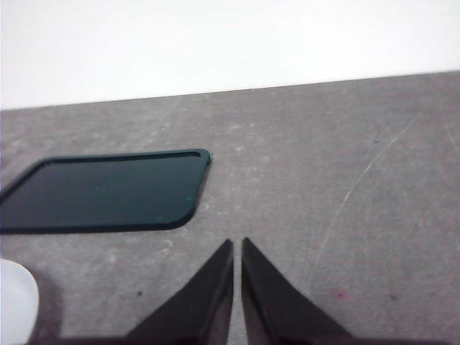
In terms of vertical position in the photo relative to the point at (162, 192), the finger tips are further down.
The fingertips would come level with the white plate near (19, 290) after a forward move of 115 mm.
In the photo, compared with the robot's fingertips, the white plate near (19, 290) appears lower.
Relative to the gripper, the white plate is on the left.
